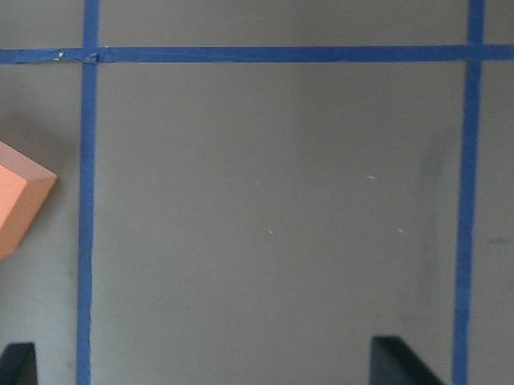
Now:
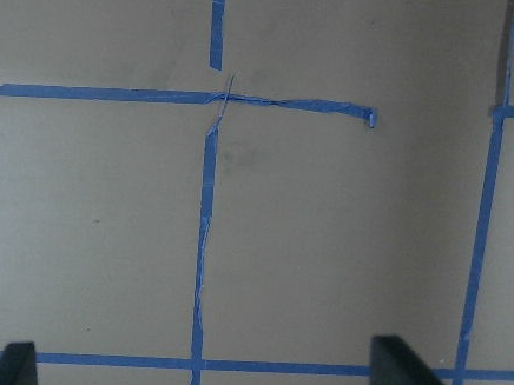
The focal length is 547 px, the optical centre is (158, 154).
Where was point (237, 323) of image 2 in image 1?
out of view
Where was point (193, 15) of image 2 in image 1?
[430, 323]
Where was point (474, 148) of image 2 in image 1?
out of view
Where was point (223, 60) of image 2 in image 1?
[469, 377]
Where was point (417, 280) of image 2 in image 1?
out of view
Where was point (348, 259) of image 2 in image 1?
out of view
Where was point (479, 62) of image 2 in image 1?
out of view
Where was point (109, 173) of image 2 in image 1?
out of view
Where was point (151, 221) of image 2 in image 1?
out of view
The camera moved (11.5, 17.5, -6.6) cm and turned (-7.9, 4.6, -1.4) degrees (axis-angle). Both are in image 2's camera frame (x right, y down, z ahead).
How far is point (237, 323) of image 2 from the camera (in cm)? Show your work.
In image 1: out of view, so can't triangulate
Depth by eye ≈ 48.9 cm
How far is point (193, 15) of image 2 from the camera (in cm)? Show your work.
In image 1: (430, 323)
Lens distortion: small
Corrected for the turn = (430, 323) rotated by (7.9, -4.6, 1.4) degrees = (367, 244)
Disparity in y = 244 - 15 = 229 px
Pixels from centre = 244 - 154 = 90 px
Depth = (focal length * move down - pixels from centre * move ahead) / disparity = (547 * 17.5 - 90 * (-6.6)) / 229 = (9572.5 - (-594)) / 229 = 10166.5 / 229 = 44.4 cm
